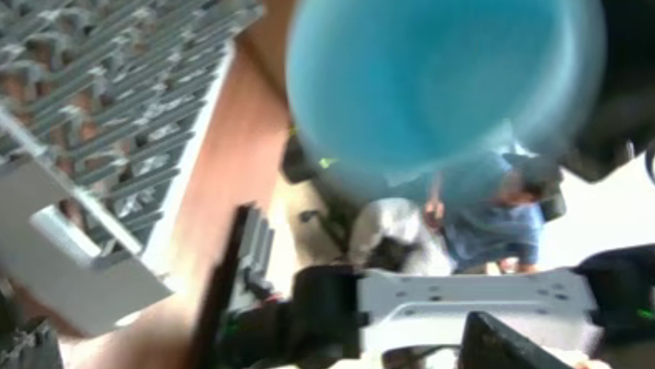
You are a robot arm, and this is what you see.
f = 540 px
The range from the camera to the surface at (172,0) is 63.6 centimetres.
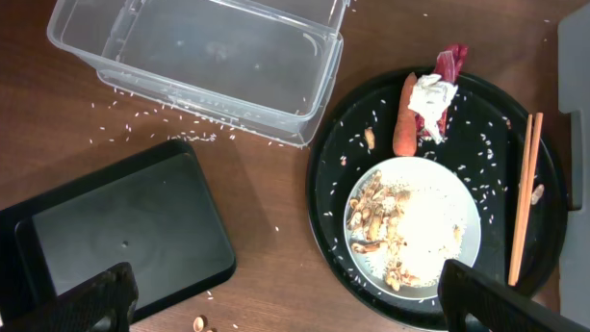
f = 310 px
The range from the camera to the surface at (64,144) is 41.7 centimetres.
